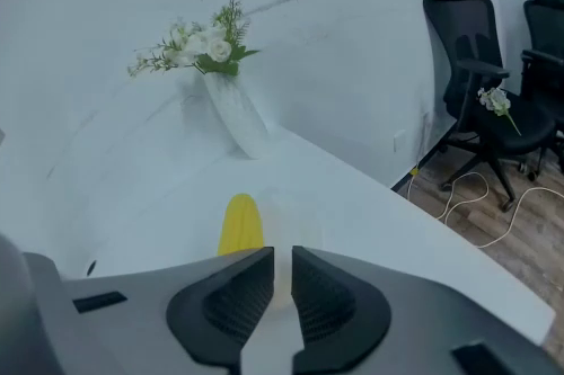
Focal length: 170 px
What does the vase at (236, 121) measure across?
=> Around 7.9 centimetres.
